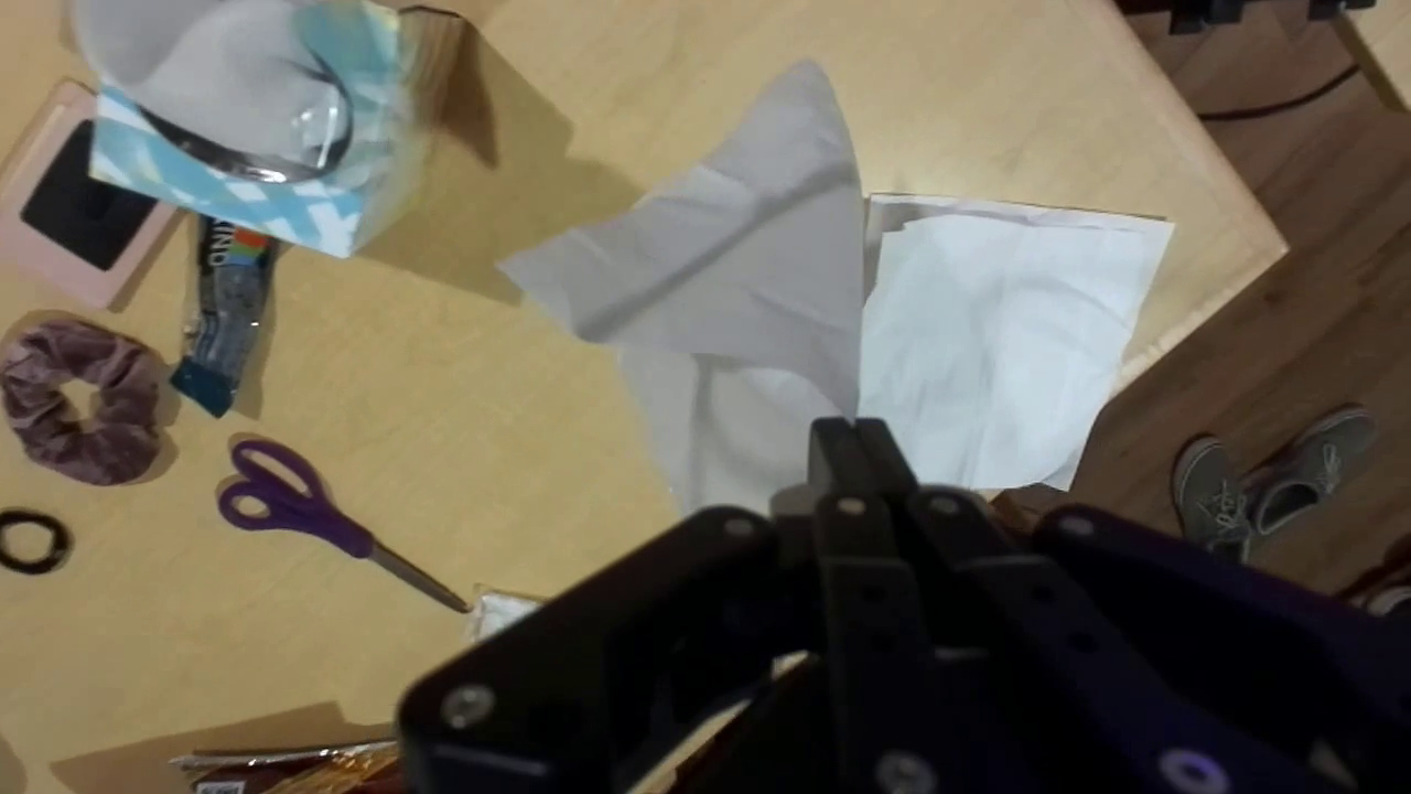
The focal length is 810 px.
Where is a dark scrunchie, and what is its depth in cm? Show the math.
Location: (61, 351)
Edge pixels: (79, 481), (81, 322)
Apparent size = sqrt((81 - 79)^2 + (481 - 322)^2) = 159 px
Physical size ≈ 10.6 cm
Depth = focal length * physical size / apparent size = 810 * 10.6 / 159 = 54.0 cm
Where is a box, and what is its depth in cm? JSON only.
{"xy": [389, 47], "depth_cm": 34.1}
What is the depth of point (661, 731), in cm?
10.6
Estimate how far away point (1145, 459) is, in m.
1.521
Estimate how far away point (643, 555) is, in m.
0.114
